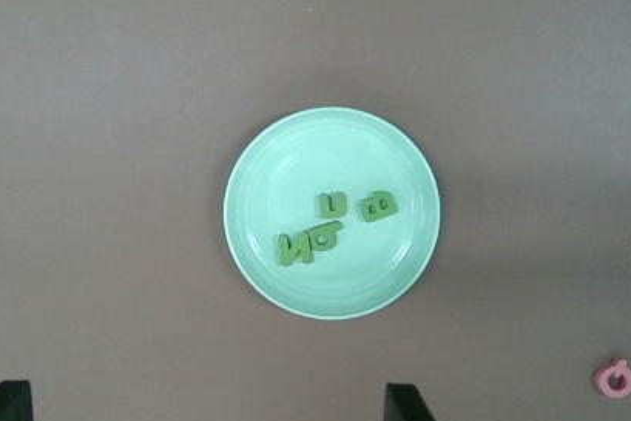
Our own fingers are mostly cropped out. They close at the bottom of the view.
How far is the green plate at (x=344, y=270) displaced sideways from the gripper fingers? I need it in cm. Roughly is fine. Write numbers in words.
Right: eleven centimetres.
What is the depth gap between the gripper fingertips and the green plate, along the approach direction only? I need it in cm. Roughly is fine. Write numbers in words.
Forty-two centimetres.
